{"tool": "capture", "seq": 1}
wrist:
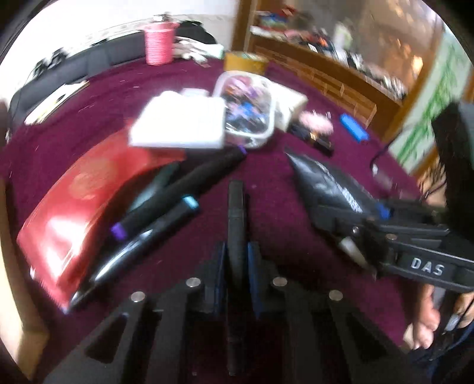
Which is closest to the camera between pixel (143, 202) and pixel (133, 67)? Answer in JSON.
{"result": "pixel (143, 202)"}
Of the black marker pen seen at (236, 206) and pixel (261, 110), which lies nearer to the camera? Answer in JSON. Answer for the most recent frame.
{"result": "black marker pen seen at (236, 206)"}
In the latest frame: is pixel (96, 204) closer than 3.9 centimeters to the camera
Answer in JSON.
{"result": false}
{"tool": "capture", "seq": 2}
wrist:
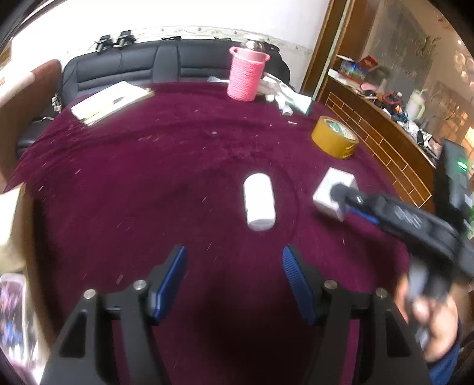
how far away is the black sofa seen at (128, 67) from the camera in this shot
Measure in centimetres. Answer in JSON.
{"result_cm": 89.2}
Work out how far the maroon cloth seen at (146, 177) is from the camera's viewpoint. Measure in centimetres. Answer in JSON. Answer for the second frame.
{"result_cm": 23.1}
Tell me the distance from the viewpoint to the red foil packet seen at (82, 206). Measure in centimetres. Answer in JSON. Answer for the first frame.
{"result_cm": 9.0}
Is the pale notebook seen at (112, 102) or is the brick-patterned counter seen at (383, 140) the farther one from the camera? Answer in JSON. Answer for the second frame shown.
{"result": "brick-patterned counter"}
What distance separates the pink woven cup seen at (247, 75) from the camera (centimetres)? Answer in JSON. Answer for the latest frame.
{"result_cm": 39.4}
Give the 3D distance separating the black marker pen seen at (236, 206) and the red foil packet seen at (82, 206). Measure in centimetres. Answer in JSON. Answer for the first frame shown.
{"result_cm": 11.1}
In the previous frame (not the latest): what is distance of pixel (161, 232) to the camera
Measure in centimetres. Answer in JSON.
{"result_cm": 12.5}
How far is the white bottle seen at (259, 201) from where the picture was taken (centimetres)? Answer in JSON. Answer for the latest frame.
{"result_cm": 20.2}
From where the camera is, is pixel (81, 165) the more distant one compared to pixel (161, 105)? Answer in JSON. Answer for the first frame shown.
{"result": false}
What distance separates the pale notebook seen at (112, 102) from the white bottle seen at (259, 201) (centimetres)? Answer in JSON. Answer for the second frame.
{"result_cm": 44.2}
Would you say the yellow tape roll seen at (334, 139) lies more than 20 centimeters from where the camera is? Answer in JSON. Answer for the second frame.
{"result": true}
